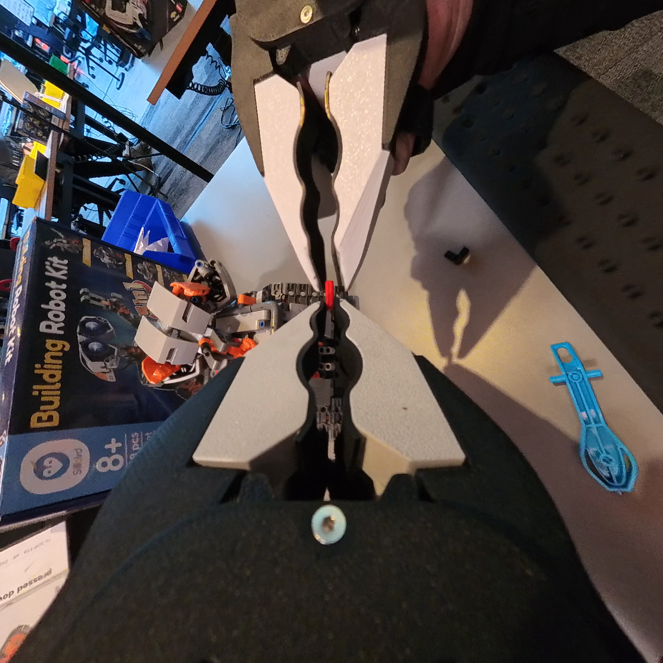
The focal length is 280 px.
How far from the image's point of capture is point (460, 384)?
0.24 meters

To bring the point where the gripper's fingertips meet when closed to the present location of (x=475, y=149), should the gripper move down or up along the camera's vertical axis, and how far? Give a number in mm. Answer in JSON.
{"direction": "up", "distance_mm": 148}

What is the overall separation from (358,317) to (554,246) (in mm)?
190

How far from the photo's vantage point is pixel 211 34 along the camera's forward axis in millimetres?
1118

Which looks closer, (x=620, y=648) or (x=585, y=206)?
(x=620, y=648)

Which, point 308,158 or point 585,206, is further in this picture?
point 585,206

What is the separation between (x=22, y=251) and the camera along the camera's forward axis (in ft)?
1.05

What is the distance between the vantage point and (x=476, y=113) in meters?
0.25

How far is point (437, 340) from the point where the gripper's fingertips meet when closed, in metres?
0.15

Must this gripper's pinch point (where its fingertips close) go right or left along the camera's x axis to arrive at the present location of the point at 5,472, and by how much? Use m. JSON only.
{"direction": "left", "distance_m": 0.251}

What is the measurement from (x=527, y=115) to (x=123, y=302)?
0.47 m

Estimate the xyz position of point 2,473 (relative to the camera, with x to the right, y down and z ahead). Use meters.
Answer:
(-0.251, 0.109, 0.213)

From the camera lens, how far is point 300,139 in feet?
0.43

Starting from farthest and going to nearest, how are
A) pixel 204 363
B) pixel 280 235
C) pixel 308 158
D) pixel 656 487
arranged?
pixel 280 235, pixel 204 363, pixel 656 487, pixel 308 158

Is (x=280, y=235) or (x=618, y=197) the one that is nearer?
(x=618, y=197)

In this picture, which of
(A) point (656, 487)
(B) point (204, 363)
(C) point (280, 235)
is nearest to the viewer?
(A) point (656, 487)

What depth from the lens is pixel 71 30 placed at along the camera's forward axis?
11.785ft

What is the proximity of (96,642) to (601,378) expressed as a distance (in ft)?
0.88

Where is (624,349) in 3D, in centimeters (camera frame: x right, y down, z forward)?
(19.2, 1.2, 18.2)

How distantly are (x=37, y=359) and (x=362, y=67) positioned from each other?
352 mm

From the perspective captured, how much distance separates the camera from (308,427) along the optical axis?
0.233 ft

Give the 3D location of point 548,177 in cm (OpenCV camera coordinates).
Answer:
(16.6, -11.8, 21.3)

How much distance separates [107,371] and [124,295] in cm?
11.0

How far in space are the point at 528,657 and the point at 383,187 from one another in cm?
14.4

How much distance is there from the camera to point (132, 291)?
37.4 cm

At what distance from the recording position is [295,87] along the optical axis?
12.6cm

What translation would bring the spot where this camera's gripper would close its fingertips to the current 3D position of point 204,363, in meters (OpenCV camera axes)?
(-0.120, 0.046, 0.111)
